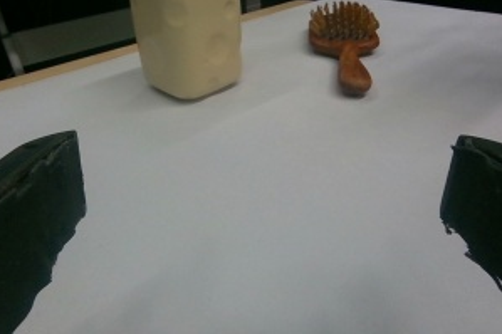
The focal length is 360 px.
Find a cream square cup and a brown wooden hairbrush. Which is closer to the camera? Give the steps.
Cream square cup: at (187, 31), depth ≈ 30.6 cm
Brown wooden hairbrush: at (343, 44), depth ≈ 41.4 cm
Comparison: 30.6 < 41.4
Closer: cream square cup
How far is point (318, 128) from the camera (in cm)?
29.4
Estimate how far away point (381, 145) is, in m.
0.269
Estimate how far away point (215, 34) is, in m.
0.323
